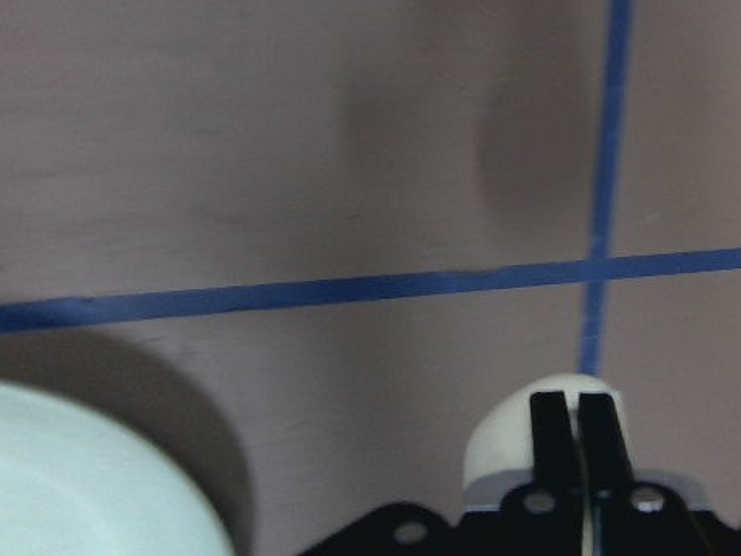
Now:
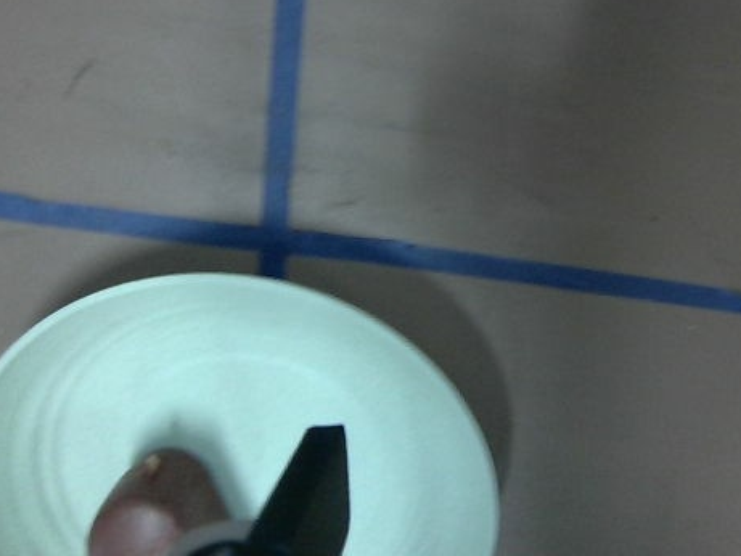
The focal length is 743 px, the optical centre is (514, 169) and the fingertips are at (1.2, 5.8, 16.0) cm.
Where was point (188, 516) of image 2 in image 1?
out of view
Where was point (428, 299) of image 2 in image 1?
[119, 355]
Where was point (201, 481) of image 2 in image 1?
out of view
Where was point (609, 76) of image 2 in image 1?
[271, 79]
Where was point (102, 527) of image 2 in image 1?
out of view
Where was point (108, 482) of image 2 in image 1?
out of view
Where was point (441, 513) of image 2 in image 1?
out of view
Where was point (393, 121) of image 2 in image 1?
[33, 170]
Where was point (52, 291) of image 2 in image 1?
out of view
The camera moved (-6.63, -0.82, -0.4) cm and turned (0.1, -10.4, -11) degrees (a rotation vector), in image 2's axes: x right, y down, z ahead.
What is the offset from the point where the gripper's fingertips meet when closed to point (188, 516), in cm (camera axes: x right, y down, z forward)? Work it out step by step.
Match in image 1: out of view, so can't triangulate
Depth by eye ≈ 27.2 cm
Right of the camera = (x - centre x) × depth / focal length = (188 - 514) × 27.2 / 743 = -11.9 cm
Down from the camera = (y - centre y) × depth / focal length = (516 - 169) × 27.2 / 743 = 12.7 cm
Offset = (right, down, depth) - fingertips = (-11.9, 12.7, 27.2) - (1.2, 5.8, 16.0) = (-13.1, 6.9, 11.2) cm
Is that point where the fingertips would close? no
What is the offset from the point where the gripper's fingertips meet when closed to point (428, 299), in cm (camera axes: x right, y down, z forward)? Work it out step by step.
Match in image 1: (119, 355)
Lens distortion: small
With the camera's turn undone = (119, 355) rotated by (-0.1, 10.4, 11) degrees = (252, 282)
Disparity in x = 252 - 428 = -176 px
Pixels from centre = 252 - 514 = -262 px
Depth = (focal length × move right - pixels from centre × move ahead) / disparity = (743 × (-6.63) - (-262) × (-0.4)) / (-176) = (-4926.09 - 104.8) / (-176) = -5030.89 / (-176) = 28.6 cm
Right of the camera = (x - centre x) × depth / focal length = (428 - 514) × 28.6 / 743 = -3.3 cm
Down from the camera = (y - centre y) × depth / focal length = (299 - 169) × 28.6 / 743 = 5.0 cm
Offset = (right, down, depth) - fingertips = (-3.3, 5.0, 28.6) - (1.2, 5.8, 16.0) = (-4.5, -0.8, 12.6) cm
Is that point where the fingertips would close? no
